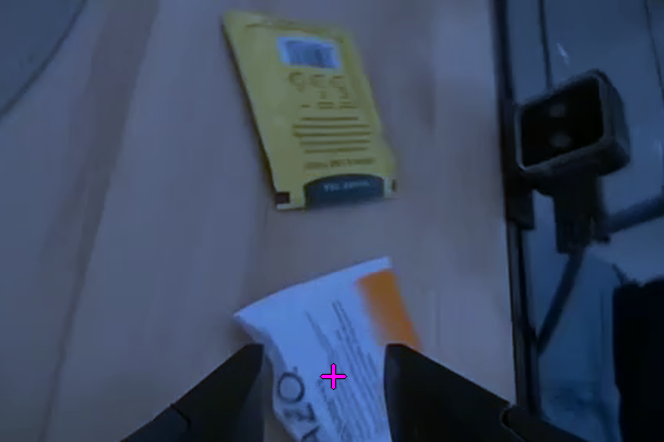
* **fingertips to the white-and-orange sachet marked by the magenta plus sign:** 0.01 m right, 0.03 m down, 0.05 m forward
